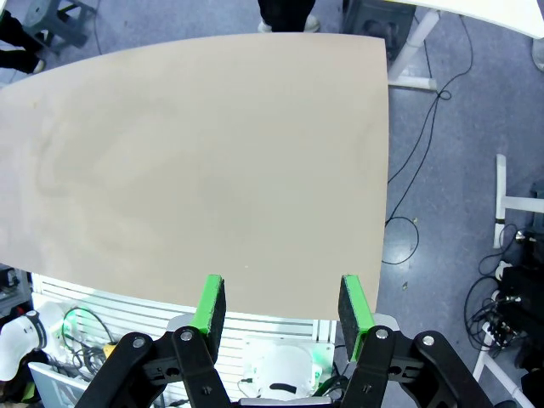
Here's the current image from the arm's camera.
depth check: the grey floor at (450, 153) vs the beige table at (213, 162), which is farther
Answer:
grey floor
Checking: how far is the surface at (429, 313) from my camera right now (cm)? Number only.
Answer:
144.1
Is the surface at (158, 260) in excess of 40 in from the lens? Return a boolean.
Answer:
false
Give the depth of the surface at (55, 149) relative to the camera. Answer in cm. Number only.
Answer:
66.6
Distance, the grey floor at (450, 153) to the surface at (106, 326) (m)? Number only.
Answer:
1.672
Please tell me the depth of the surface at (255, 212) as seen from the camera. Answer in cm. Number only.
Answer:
61.0
